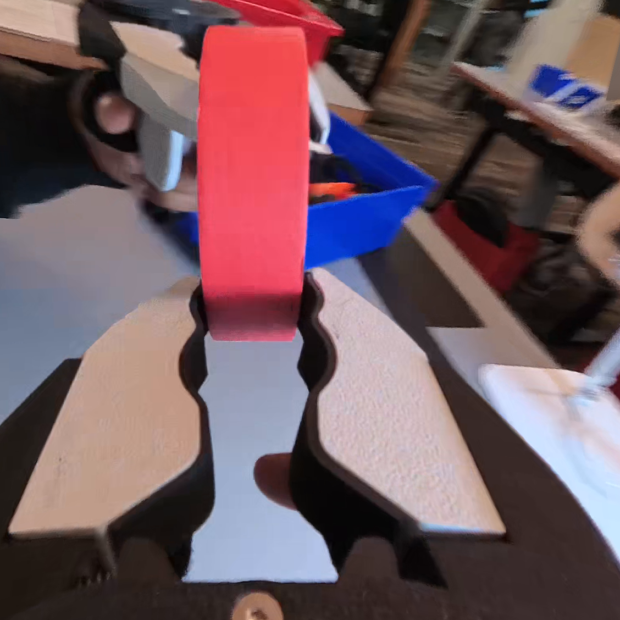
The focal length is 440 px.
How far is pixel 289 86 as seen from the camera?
0.331ft

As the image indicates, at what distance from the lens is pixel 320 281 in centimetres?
12.2

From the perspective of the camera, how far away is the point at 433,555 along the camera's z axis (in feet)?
0.204

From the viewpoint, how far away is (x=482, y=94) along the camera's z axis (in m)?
2.143

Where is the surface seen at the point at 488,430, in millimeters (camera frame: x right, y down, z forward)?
(30, 21, 82)

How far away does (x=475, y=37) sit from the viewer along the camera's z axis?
5.164 m

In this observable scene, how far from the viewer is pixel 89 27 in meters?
0.168

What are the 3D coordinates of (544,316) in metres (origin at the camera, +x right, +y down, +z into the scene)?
(1.063, 0.028, 2.217)

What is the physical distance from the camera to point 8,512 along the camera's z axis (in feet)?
0.195

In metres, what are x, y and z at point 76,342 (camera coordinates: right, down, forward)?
(-0.187, 0.025, 0.329)

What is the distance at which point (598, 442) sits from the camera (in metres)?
0.462

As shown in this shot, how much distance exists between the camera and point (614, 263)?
15.77 inches

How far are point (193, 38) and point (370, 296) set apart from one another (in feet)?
1.171
